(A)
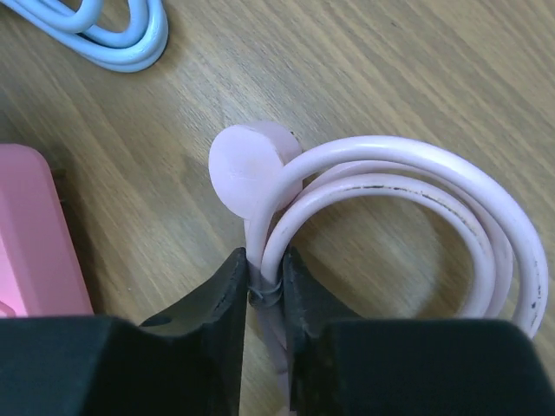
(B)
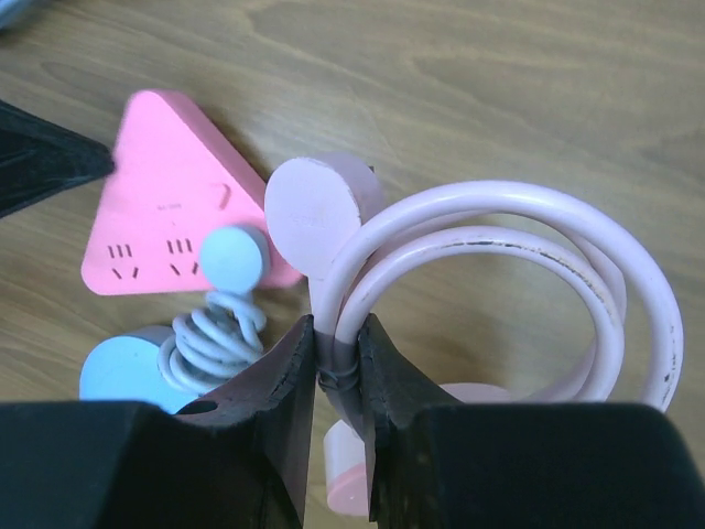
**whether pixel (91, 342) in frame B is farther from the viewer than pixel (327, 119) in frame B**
yes

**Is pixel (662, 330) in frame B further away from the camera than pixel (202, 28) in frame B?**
no

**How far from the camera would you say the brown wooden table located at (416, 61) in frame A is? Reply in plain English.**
The z-distance from the camera to the brown wooden table located at (416, 61) in frame A is 14.9 cm.

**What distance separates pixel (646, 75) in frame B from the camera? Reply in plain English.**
The camera sees pixel (646, 75) in frame B at a depth of 22.7 cm.

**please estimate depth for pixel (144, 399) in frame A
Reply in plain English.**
The image puts pixel (144, 399) in frame A at a depth of 3.9 cm.

